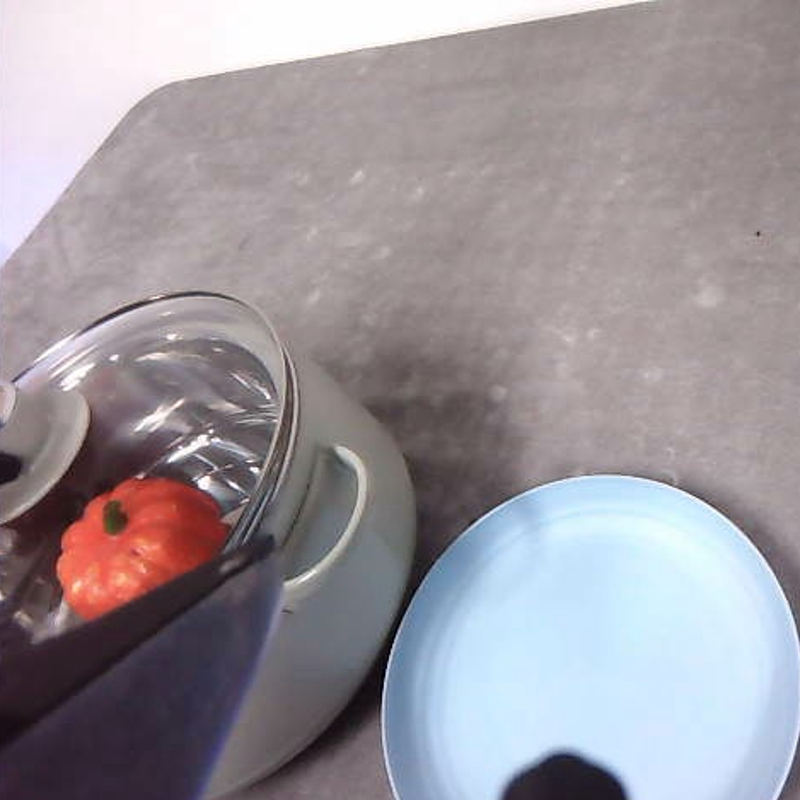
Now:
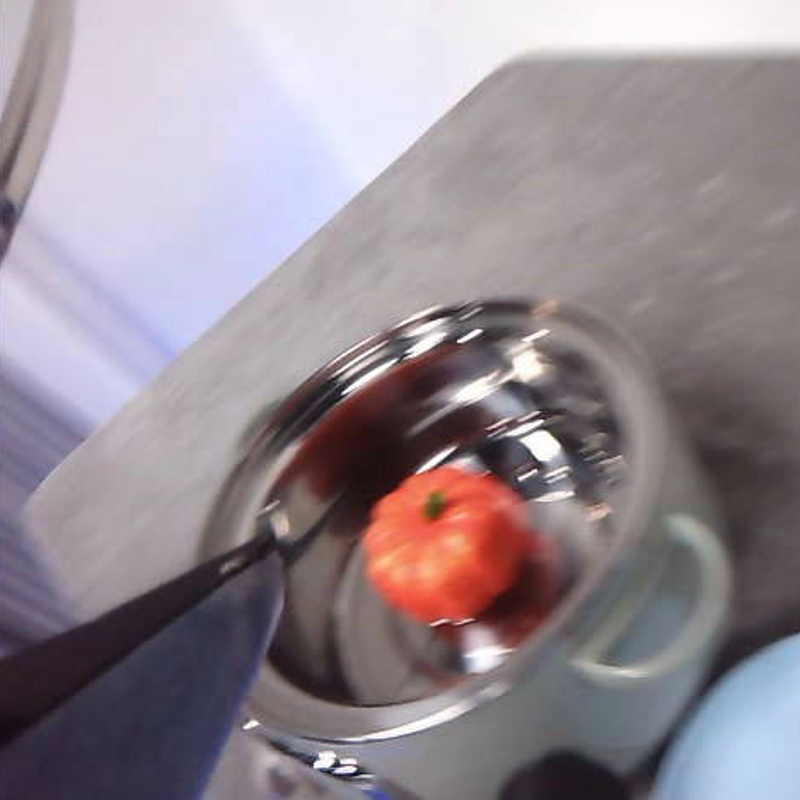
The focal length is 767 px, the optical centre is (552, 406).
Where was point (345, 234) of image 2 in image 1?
[4, 303]
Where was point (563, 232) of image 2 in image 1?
[229, 248]
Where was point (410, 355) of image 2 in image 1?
[65, 388]
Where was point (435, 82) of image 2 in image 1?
[77, 131]
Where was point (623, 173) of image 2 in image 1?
[275, 181]
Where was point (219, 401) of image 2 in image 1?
out of view
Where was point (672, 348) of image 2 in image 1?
[347, 327]
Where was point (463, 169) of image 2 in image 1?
[117, 210]
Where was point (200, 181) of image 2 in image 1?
out of view
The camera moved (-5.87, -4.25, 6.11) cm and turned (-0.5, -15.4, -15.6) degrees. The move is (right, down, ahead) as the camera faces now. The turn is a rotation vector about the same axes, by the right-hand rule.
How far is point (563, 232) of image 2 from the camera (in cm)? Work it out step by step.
In image 1: (229, 248)
Lens distortion: small
Without the rotation = (229, 248) rotated by (0.5, 15.4, 15.6) degrees = (500, 202)
Parallax in x = 500 - 563 = -63 px
Pixels from centre = 500 - 552 = -52 px
Depth = (focal length · move right - pixels from centre · move ahead) / parallax = (767 · (-5.87) - (-52) · 6.11) / (-63) = (-4502.29 - (-317.72)) / (-63) = -4184.57 / (-63) = 66.4 cm
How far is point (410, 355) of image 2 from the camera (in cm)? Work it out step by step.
In image 1: (65, 388)
Lens distortion: small
Without the rotation = (65, 388) rotated by (0.5, 15.4, 15.6) degrees = (335, 294)
Parallax in x = 335 - 410 = -75 px
Pixels from centre = 335 - 552 = -217 px
Depth = (focal length · move right - pixels from centre · move ahead) / parallax = (767 · (-5.87) - (-217) · 6.11) / (-75) = (-4502.29 - (-1325.87)) / (-75) = -3176.42 / (-75) = 42.4 cm
